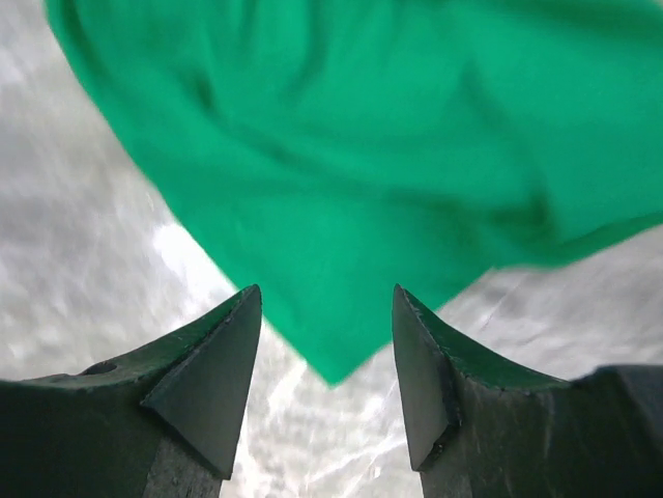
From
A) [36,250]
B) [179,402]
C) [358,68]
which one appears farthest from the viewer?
[36,250]

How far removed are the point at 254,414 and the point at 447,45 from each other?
0.25 meters

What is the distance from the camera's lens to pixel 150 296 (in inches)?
10.28

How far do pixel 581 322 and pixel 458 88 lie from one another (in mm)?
151

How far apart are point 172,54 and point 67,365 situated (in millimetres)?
218

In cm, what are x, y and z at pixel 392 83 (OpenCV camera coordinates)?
(2.8, -8.9, 22.1)

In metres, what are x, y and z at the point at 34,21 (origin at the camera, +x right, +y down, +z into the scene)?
(-0.179, -0.132, 0.236)

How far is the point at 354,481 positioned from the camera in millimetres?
271

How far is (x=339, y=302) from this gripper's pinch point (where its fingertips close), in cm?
10.0

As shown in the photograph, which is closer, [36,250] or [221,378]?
[221,378]

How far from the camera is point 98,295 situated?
0.870 ft

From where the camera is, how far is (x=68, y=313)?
27.0cm

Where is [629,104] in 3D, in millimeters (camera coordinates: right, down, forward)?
(151, -75, 210)

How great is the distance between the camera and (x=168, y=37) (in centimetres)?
22.8

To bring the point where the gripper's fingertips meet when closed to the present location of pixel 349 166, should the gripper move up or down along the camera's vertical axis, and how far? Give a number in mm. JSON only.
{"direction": "up", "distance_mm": 64}

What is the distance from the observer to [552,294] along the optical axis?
0.23 m

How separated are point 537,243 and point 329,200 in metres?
0.12

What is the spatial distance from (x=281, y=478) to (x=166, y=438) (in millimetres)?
240

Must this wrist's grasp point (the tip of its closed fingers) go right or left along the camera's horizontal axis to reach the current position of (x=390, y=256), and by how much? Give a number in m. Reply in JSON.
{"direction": "right", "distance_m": 0.035}

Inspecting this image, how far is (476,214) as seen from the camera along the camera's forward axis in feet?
0.75

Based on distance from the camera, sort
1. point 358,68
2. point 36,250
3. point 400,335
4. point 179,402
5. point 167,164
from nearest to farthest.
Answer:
point 179,402 < point 400,335 < point 358,68 < point 167,164 < point 36,250

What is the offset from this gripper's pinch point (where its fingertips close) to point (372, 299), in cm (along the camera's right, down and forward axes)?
(2.5, 1.3, 9.6)

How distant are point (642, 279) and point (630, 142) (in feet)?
0.25

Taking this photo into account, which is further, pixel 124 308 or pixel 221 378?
pixel 124 308

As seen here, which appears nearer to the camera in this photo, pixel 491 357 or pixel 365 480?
pixel 491 357

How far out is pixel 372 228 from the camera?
0.24m

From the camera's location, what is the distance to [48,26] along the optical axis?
236 mm
